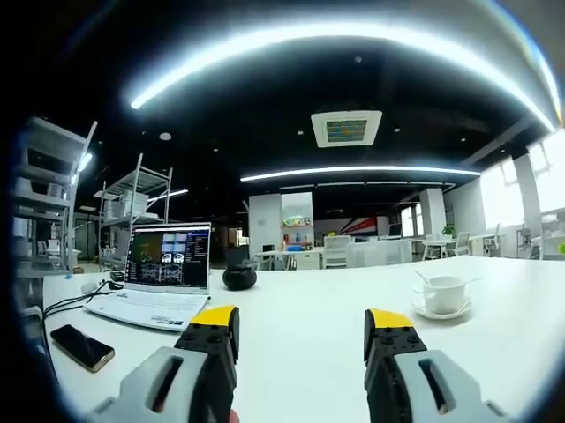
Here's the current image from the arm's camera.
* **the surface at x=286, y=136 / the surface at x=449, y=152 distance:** 3.40 m
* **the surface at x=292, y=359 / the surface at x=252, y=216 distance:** 5.57 m
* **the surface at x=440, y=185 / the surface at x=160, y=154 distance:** 7.75 m
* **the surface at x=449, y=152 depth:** 2.73 m
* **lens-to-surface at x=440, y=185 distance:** 4.86 m
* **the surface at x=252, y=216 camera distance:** 5.60 m
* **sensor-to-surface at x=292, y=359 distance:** 0.22 m
